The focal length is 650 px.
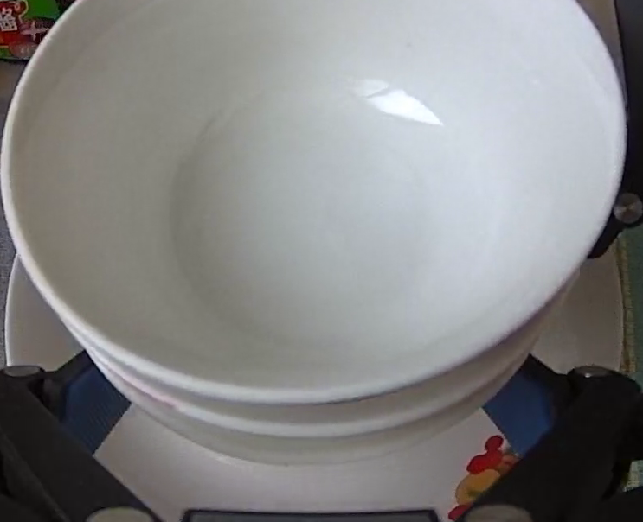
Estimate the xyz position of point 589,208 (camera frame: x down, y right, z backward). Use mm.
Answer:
(-7, 40, -90)

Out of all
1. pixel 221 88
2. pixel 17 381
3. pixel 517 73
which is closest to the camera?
pixel 17 381

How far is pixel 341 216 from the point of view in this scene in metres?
0.14

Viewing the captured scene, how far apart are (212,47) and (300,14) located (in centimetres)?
2.1

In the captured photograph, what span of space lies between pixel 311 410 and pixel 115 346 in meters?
0.03

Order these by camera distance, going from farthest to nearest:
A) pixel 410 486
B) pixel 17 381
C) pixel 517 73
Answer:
pixel 410 486 → pixel 517 73 → pixel 17 381

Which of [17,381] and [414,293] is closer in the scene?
[17,381]

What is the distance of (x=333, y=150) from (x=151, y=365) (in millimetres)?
76

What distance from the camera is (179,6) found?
5.08 inches

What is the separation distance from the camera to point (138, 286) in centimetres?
11.6

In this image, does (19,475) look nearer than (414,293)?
Yes

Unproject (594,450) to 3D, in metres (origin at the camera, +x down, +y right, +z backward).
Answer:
(0.026, 0.036, -0.079)

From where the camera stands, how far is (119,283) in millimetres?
111

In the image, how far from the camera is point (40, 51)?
10.7cm

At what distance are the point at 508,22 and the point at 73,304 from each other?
0.311ft

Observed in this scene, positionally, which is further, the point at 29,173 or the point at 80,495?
the point at 29,173

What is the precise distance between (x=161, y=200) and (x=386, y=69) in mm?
59

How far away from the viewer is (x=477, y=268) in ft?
0.41

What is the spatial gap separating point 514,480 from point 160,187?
9.4 centimetres

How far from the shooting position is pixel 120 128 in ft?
0.41

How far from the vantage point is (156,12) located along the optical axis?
127mm

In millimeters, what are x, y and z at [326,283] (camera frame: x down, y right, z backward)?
(4, 1, -131)

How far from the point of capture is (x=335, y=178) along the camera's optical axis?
0.462 feet
